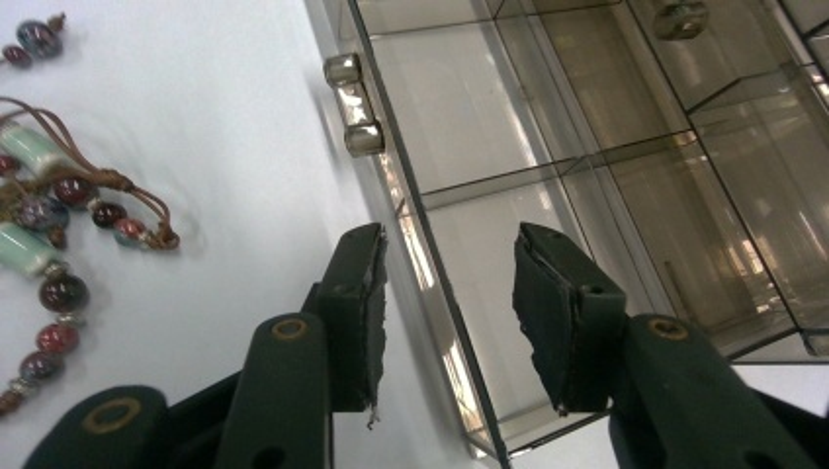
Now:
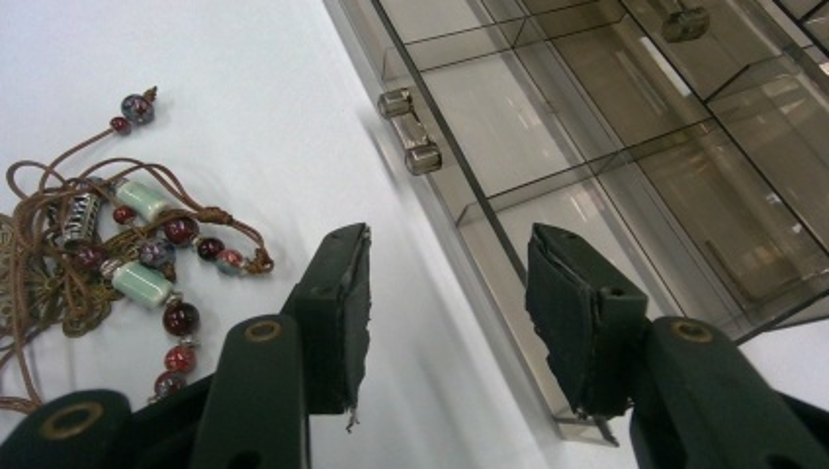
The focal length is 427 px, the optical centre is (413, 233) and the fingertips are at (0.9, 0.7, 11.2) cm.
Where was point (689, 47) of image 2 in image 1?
[680, 48]
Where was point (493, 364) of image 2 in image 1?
[412, 372]
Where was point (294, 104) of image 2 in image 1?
[233, 55]
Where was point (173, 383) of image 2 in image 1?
[42, 366]
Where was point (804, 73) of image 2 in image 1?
[797, 92]
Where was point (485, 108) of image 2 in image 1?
[452, 86]
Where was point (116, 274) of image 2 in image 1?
out of view
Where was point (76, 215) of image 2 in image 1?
out of view
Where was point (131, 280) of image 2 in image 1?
[4, 243]
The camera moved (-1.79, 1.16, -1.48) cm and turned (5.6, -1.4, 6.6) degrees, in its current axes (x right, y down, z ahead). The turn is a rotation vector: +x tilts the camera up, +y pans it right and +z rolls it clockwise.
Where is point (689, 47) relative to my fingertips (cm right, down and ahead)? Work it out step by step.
Same point in image 1: (680, 48)
Lens distortion: small
With the camera's turn undone = (680, 48) rotated by (-5.6, 1.4, -6.6) degrees = (663, 65)
Shift in x = 663 - 689 = -26 px
Pixels from centre = 663 - 413 = 250 px
Depth = (focal length * move right - pixels from centre * move ahead) / shift = (427 * (-1.79) - 250 * (-1.48)) / (-26) = (-764.33 - (-370)) / (-26) = -394.33 / (-26) = 15.2 cm
Right of the camera = (x - centre x) * depth / focal length = (689 - 413) * 15.2 / 427 = 9.8 cm
Down from the camera = (y - centre y) * depth / focal length = (47 - 233) * 15.2 / 427 = -6.6 cm
From the fingertips = (right, down, depth) - fingertips = (9.8, -6.6, 15.2) - (0.9, 0.7, 11.2) = (8.9, -7.3, 4.0) cm
Would the fingertips close on that exact spot? no
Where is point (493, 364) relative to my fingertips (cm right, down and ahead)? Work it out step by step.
Same point in image 1: (412, 372)
Lens distortion: small
With the camera's turn undone = (412, 372) rotated by (-5.6, 1.4, -6.6) degrees = (442, 418)
Shift in y = 418 - 364 = 54 px
Pixels from centre = 418 - 233 = 185 px
Depth = (focal length * move down - pixels from centre * move ahead) / shift = (427 * 1.16 - 185 * (-1.48)) / 54 = (495.32 - (-273.8)) / 54 = 769.12 / 54 = 14.2 cm
Right of the camera = (x - centre x) * depth / focal length = (493 - 413) * 14.2 / 427 = 2.7 cm
Down from the camera = (y - centre y) * depth / focal length = (364 - 233) * 14.2 / 427 = 4.4 cm
From the fingertips = (right, down, depth) - fingertips = (2.7, 4.4, 14.2) - (0.9, 0.7, 11.2) = (1.8, 3.7, 3.0) cm
Would the fingertips close on that exact spot? no
